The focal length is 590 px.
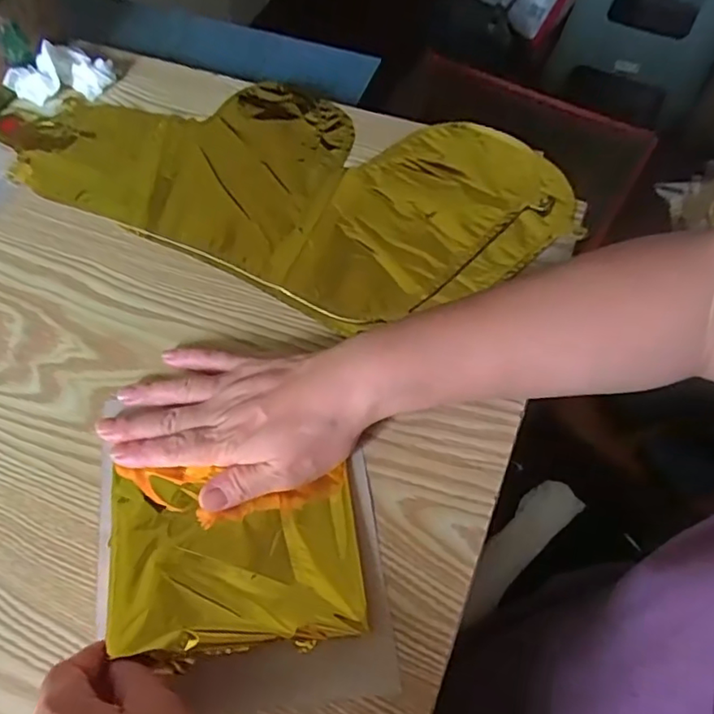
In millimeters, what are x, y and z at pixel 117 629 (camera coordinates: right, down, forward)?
(-122, 139, 276)

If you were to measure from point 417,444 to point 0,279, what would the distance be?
1.085ft

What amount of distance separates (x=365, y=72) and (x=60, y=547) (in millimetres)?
511

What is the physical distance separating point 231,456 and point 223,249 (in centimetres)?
17.5

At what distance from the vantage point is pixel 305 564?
1.041 ft

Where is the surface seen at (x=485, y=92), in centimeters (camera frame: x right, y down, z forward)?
(18.6, -39.4, 96.3)

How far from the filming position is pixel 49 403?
1.219ft

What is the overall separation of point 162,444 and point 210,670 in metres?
0.13

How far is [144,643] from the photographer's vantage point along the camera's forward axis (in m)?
0.27

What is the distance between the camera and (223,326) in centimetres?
41.0

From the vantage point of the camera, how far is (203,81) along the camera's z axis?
0.53 meters

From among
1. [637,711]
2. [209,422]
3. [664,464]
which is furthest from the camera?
[664,464]

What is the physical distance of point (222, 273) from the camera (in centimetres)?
43.3

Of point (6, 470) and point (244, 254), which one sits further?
point (244, 254)

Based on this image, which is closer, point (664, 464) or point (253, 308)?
point (253, 308)

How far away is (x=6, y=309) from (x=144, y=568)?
232 mm

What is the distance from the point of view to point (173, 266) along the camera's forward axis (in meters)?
0.44

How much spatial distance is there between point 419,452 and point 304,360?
0.300 ft

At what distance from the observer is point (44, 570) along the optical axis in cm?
31.5

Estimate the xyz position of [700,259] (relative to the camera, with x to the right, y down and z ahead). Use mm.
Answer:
(168, -46, 320)

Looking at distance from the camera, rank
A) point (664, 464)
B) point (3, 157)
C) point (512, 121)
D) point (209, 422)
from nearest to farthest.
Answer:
point (209, 422)
point (3, 157)
point (664, 464)
point (512, 121)

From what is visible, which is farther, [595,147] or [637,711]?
[595,147]

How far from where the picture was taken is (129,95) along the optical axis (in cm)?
53.1
